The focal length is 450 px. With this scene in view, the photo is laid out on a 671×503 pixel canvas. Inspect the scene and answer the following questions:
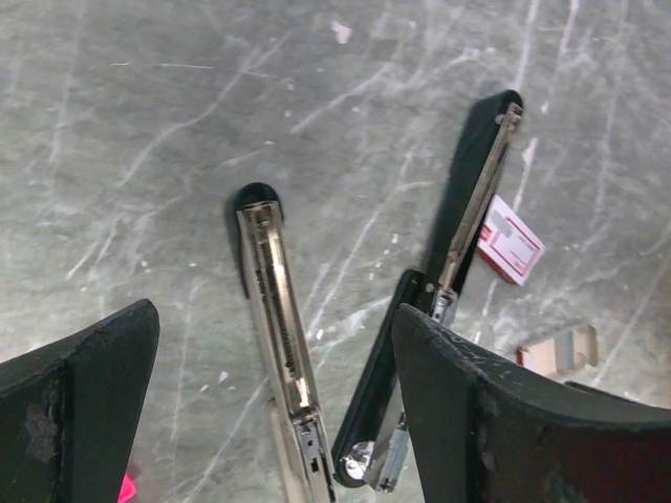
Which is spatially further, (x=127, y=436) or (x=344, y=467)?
(x=344, y=467)

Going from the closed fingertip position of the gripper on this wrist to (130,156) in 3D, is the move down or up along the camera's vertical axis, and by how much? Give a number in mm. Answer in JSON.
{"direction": "up", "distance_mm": 69}

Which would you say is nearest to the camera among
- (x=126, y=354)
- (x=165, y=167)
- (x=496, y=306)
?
(x=126, y=354)

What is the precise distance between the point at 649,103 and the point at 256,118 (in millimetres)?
362

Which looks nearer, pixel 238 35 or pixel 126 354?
pixel 126 354

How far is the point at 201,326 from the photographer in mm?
260

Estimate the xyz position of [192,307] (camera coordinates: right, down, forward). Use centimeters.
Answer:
(-8.3, 3.2, 25.6)

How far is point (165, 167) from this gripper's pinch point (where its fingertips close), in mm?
133

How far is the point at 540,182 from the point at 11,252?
1.198 ft

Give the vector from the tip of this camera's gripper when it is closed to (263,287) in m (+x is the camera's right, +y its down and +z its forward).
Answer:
(-0.020, 0.002, 0.101)

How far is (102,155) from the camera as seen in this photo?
22.4 centimetres

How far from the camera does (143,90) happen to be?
0.751 ft

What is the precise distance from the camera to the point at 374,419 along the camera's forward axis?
31.2 cm

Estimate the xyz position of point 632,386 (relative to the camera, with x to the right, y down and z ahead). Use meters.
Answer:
(0.289, 0.132, 0.468)

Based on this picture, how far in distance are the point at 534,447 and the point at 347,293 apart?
23.9cm

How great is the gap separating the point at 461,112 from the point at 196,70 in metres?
0.185

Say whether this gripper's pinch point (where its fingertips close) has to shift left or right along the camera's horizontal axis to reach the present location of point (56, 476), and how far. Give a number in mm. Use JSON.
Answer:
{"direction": "left", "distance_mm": 33}

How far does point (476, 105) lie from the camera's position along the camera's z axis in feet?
1.082

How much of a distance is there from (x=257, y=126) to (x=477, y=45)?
0.572 feet

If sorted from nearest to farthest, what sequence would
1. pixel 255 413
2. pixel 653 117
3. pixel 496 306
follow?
pixel 255 413
pixel 496 306
pixel 653 117

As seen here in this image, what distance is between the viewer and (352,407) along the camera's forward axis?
313 millimetres

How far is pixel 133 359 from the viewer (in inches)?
4.77

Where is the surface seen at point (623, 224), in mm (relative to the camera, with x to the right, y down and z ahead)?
(255, -24, 427)

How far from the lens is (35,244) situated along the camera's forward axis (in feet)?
0.703

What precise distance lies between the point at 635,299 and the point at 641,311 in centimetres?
1.7

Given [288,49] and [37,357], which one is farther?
[288,49]

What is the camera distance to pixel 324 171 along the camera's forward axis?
28.4 cm
